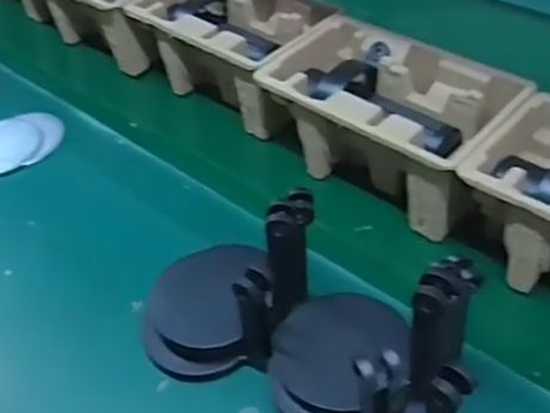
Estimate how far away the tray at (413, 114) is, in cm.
68.4
